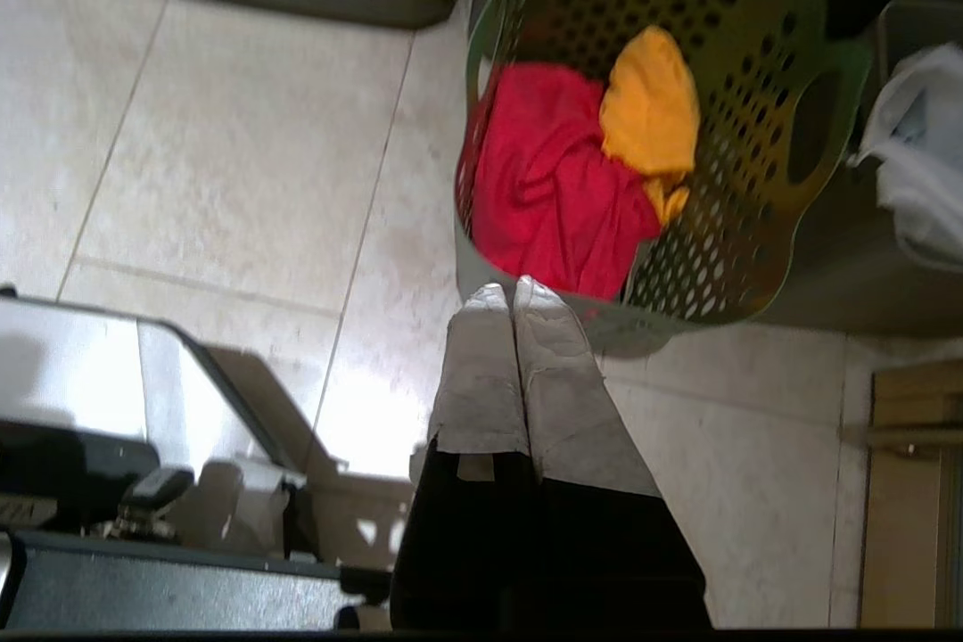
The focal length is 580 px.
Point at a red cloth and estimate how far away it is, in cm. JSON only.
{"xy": [565, 217], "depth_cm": 60.9}
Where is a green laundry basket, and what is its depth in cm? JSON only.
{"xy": [779, 78], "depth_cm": 53.2}
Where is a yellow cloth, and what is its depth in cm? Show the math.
Location: (649, 110)
Endpoints: (600, 119), (697, 130)
Apparent size = √((697 − 600)² + (130 − 119)²) = 98 px
Actual size ≈ 10.5 cm
Depth = focal length × actual size ÷ apparent size = 580 × 10.5 ÷ 98 = 62.1 cm
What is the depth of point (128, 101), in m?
0.741
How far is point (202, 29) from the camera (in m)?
0.765
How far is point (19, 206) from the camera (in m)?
0.712
